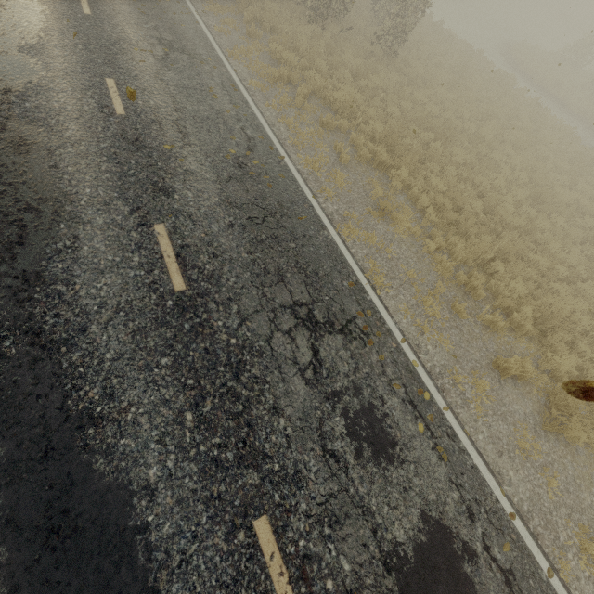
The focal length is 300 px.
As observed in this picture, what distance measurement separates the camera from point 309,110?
998cm

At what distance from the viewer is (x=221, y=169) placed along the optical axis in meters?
6.89

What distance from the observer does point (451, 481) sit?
4680 mm

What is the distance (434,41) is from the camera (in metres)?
19.5

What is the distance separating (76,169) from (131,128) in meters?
1.75

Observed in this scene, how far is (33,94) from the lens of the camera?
6461 mm

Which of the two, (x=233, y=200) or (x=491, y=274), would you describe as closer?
(x=233, y=200)

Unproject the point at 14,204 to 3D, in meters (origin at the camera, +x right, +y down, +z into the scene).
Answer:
(-4.77, -1.56, 5.02)

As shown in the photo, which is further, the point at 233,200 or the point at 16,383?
the point at 233,200

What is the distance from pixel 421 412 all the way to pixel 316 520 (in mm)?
2483

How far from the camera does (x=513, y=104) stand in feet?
53.5

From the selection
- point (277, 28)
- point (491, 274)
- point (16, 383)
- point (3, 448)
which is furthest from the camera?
point (277, 28)

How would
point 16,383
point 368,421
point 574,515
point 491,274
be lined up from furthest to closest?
point 491,274, point 574,515, point 368,421, point 16,383

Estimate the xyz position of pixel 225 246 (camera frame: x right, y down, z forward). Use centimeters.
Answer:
(-139, -98, 574)

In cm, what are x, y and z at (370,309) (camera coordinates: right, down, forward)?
(151, 26, 607)

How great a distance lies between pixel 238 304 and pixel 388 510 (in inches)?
149

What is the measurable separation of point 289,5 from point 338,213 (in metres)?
13.2

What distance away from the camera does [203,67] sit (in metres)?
9.15

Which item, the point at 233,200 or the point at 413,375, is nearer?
the point at 413,375

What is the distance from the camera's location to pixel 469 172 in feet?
33.1

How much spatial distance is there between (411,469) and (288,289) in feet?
11.7

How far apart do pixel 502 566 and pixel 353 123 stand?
11.5 meters

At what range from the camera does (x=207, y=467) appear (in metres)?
3.82
